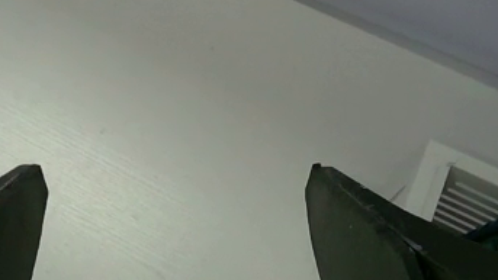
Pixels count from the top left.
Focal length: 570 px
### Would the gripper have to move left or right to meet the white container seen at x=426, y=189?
right

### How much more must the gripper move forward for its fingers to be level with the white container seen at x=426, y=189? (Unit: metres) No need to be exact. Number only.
0.10

